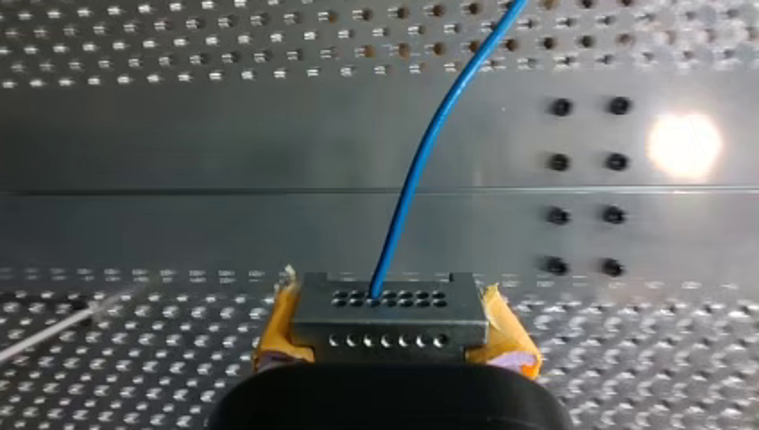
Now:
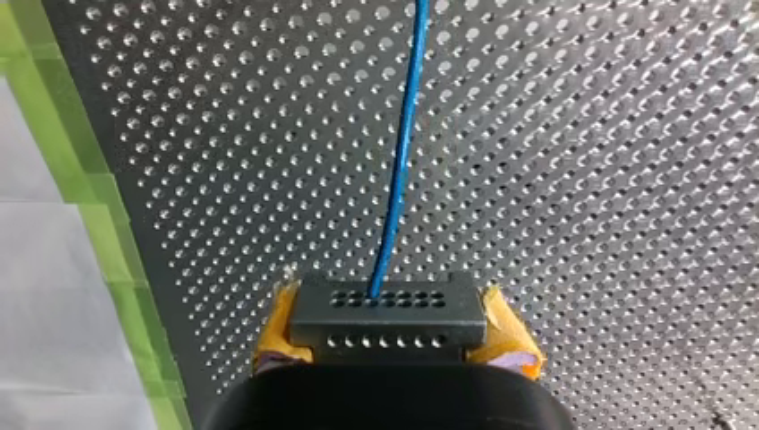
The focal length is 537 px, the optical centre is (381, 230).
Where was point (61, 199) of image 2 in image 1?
out of view
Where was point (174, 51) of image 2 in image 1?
out of view
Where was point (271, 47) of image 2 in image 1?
[48, 408]
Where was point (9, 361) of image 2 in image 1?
out of view
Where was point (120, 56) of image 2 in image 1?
out of view
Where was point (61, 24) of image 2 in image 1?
out of view
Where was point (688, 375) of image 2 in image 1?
out of view
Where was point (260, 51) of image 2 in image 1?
[39, 409]
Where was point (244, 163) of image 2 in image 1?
out of view
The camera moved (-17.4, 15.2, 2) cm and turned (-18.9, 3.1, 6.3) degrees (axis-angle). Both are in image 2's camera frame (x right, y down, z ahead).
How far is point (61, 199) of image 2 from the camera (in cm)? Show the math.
In image 1: out of view, so can't triangulate
Depth: about 45.4 cm
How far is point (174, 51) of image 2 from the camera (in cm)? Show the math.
In image 1: out of view, so can't triangulate
Depth: about 38.7 cm
